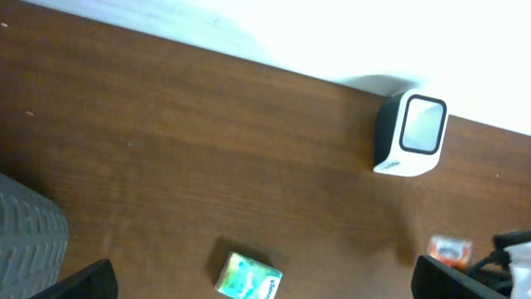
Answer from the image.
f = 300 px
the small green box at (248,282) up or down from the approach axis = Down.
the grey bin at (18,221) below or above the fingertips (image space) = Above.
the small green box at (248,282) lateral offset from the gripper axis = Left: 1 in.
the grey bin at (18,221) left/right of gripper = Left.
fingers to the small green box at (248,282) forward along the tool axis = 8 in.
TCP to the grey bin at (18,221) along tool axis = 4 in.
